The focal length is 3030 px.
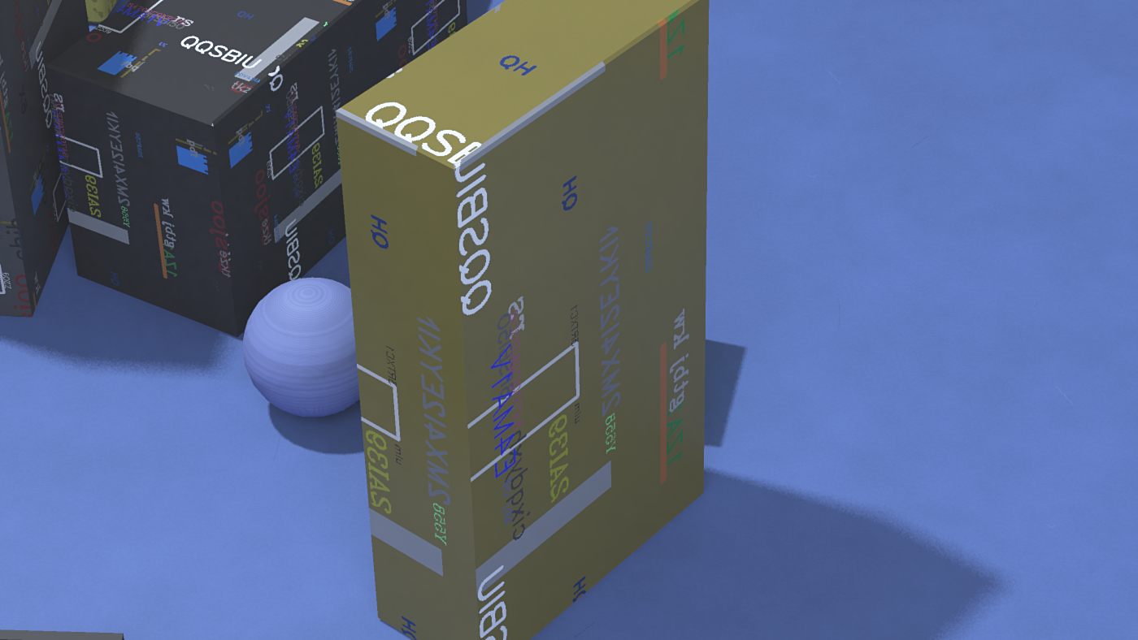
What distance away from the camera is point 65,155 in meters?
0.895

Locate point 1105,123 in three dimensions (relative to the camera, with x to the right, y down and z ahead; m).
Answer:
(0.173, -0.063, 0.978)

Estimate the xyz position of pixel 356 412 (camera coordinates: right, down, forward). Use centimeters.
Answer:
(-6.1, 2.7, 87.4)

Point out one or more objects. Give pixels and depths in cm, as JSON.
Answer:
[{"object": "ball", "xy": [304, 348], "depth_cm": 84.6}]

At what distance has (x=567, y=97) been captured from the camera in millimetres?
709

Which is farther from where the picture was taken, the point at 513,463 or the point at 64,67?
the point at 64,67

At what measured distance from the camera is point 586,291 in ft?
2.464

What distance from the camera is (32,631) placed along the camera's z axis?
78.1 cm

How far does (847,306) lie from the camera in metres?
0.907

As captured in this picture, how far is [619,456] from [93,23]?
0.325 m

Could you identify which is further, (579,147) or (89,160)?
(89,160)

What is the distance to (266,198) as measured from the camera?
2.917ft

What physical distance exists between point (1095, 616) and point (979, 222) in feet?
0.570

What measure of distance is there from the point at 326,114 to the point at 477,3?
0.150 meters

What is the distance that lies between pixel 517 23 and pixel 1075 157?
292mm

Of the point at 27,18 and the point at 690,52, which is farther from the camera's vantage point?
the point at 27,18

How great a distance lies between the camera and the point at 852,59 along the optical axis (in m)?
1.009

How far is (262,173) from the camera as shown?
88.3 cm
